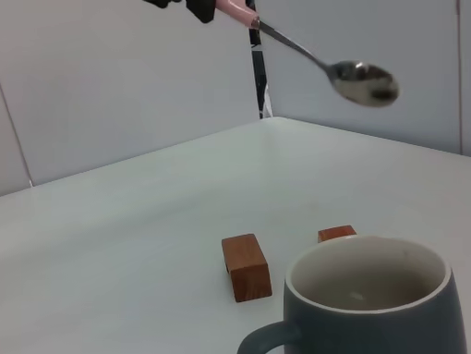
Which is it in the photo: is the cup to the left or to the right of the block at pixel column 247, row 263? Right
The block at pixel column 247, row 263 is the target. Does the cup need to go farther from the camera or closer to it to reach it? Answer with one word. Farther
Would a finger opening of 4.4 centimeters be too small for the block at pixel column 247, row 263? No
